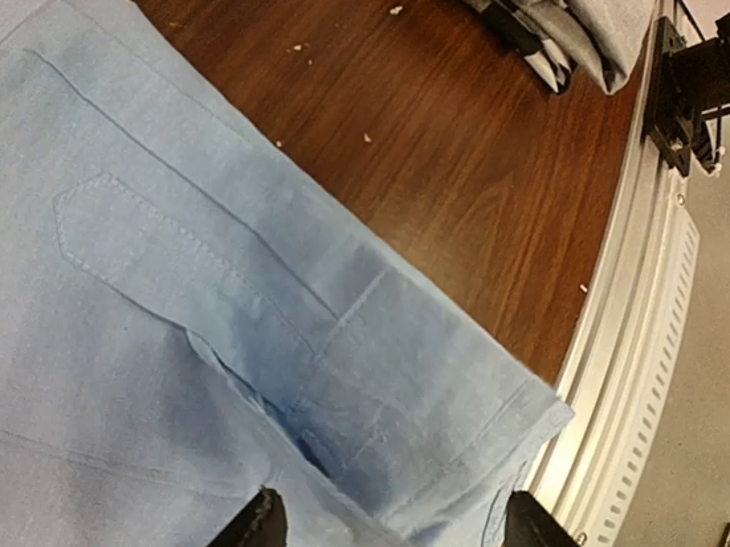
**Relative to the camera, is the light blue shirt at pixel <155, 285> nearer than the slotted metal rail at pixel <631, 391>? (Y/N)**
Y

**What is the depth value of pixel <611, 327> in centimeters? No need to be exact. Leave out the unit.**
25

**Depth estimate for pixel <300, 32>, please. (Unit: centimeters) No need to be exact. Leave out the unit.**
17

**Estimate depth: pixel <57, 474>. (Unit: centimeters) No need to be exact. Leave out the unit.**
11

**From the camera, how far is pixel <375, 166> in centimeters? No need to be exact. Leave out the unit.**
18

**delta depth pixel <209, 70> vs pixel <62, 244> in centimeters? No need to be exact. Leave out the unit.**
3

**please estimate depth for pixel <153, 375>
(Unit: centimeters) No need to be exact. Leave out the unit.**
13

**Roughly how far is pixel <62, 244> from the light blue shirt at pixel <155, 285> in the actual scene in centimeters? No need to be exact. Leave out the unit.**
4

